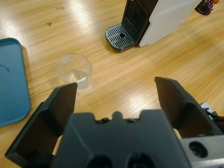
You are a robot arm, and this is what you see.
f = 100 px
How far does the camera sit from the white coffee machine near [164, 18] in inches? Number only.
10.6

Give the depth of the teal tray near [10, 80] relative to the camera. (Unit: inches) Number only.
10.5

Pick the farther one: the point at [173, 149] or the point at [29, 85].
point at [29, 85]

